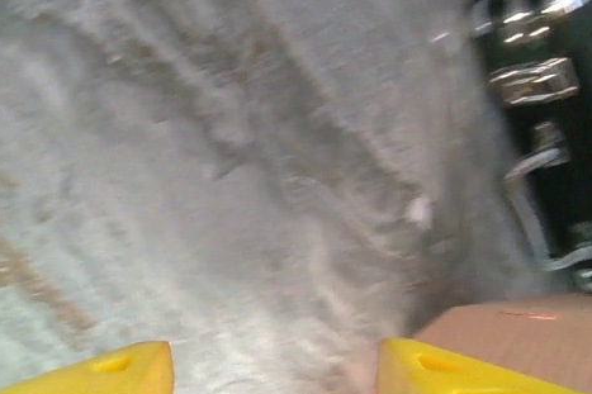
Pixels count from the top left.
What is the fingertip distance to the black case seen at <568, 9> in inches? ~10.3 in
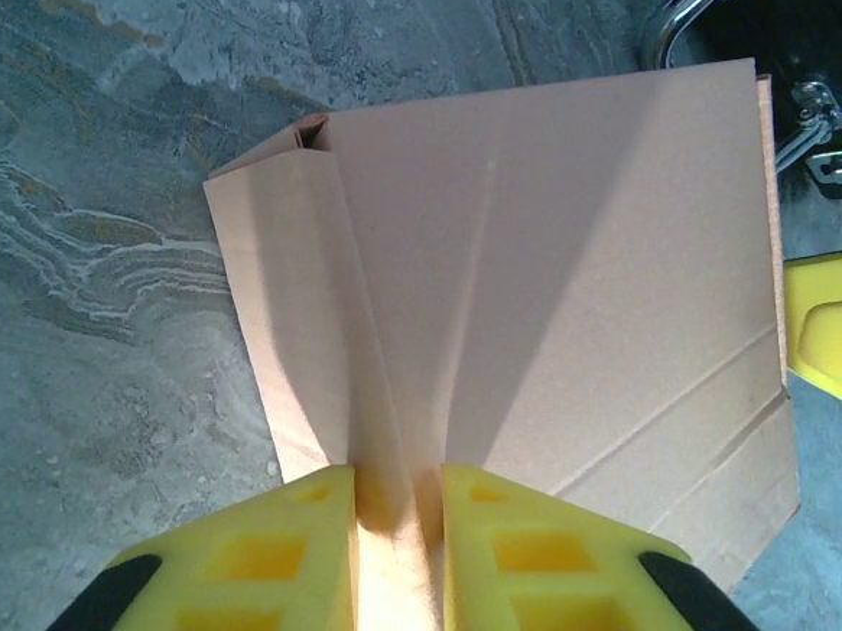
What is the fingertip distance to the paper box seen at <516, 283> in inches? ~1.7 in
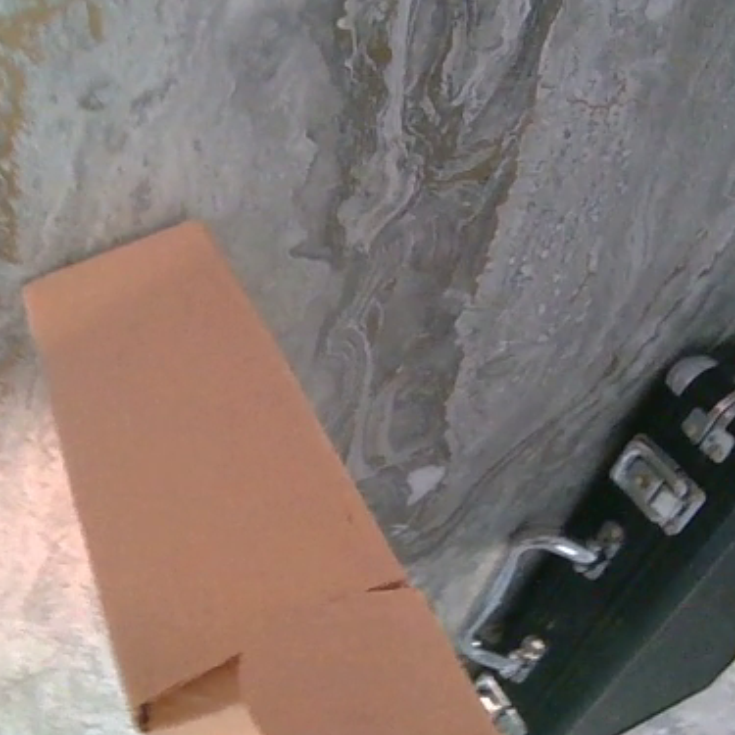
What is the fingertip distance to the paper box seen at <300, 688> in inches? ~0.4 in
